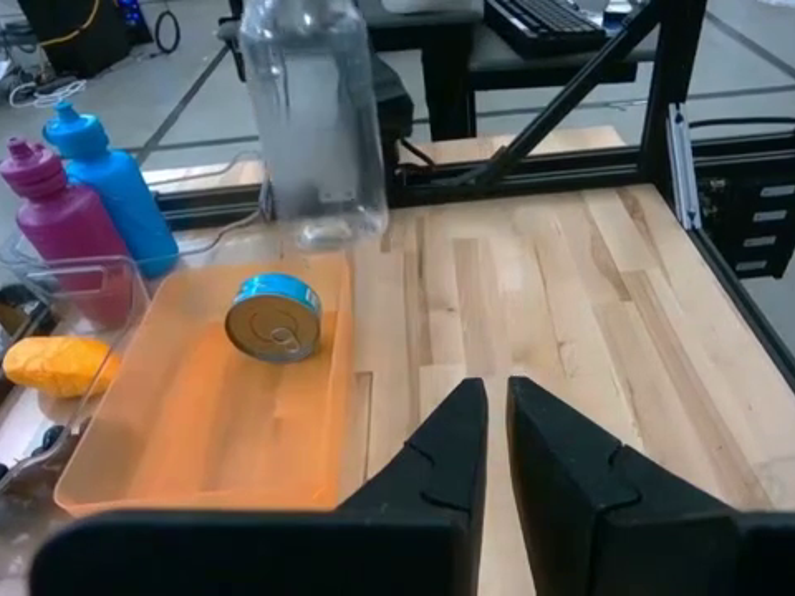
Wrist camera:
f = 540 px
How wide must the gripper open to fit around the small can? Answer in mm.
83mm

